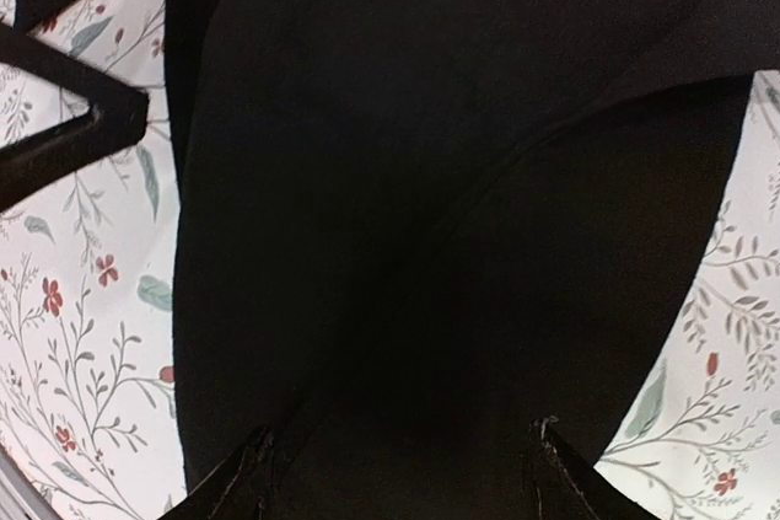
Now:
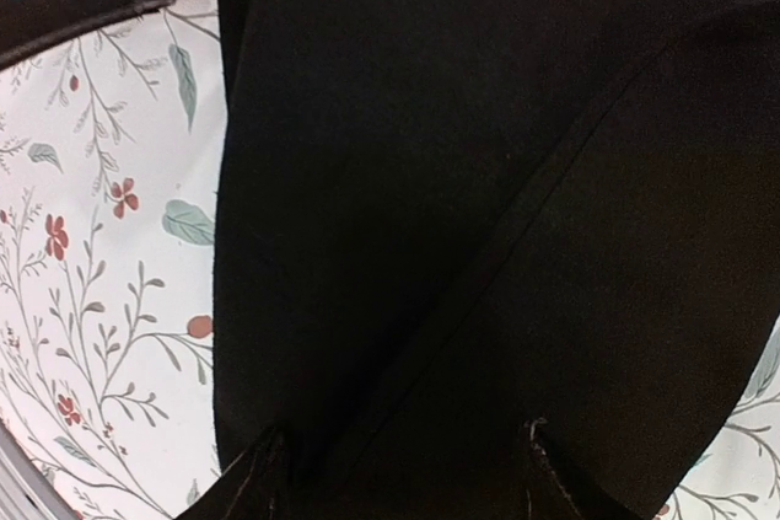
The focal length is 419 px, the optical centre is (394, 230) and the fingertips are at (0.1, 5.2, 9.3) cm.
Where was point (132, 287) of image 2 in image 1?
[115, 341]
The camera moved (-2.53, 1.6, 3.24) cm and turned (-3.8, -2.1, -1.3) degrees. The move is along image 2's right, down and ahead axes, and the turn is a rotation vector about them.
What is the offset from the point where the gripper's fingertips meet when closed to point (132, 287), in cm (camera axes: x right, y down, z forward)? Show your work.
In image 1: (115, 341)
Lens distortion: too large to triangulate
Estimated depth ≈ 12.6 cm
Right of the camera ≈ -9.2 cm
Down from the camera ≈ 2.0 cm
From the fingertips = (right, down, depth) − fingertips = (-9.2, 2.0, 12.6) − (0.1, 5.2, 9.3) = (-9.3, -3.2, 3.3) cm
Is that point where the fingertips would close? no
